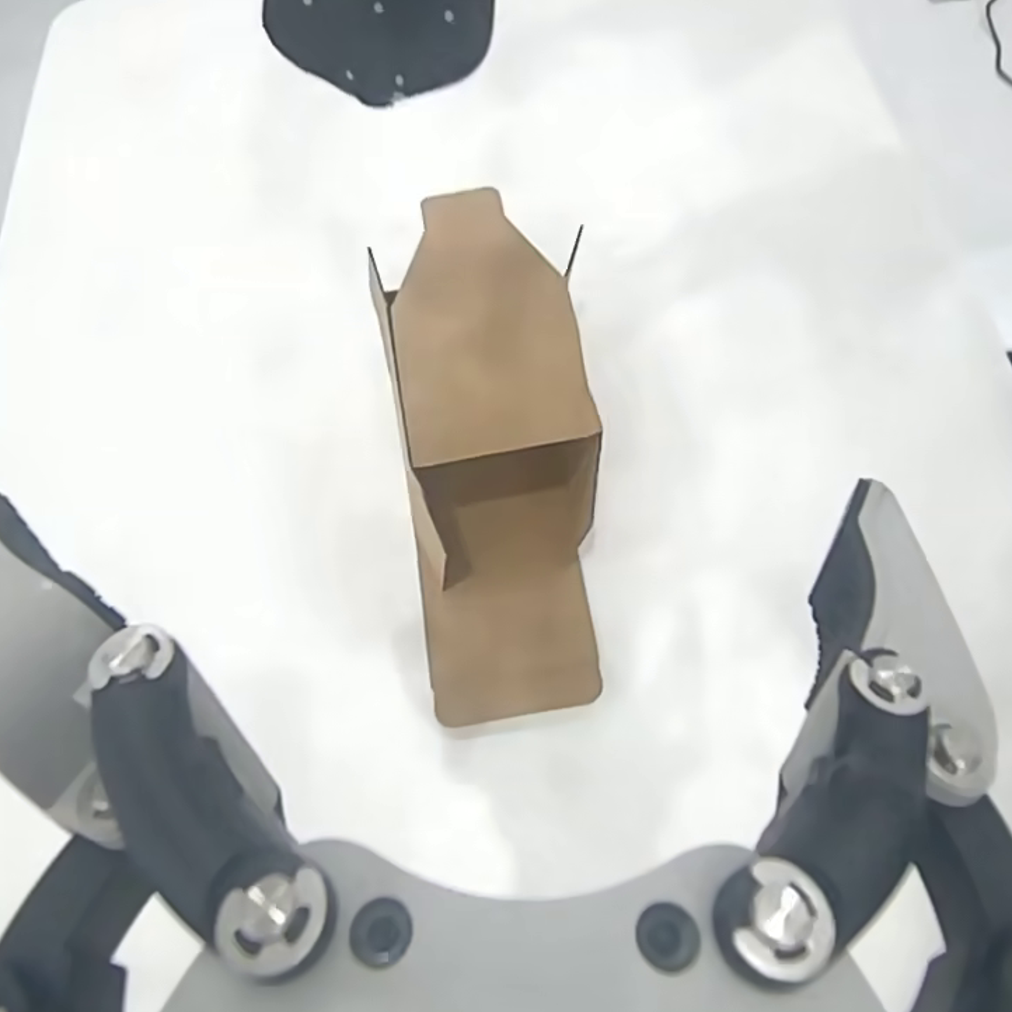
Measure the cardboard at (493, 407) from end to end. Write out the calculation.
Real size ≈ 24.5 cm
Opposite edges: (461, 194), (540, 711)
Apparent size = √((540 − 461)² + (711 − 194)²) = 523 px
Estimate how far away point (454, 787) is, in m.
0.296
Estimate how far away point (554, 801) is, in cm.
29.3
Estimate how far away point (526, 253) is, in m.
0.309
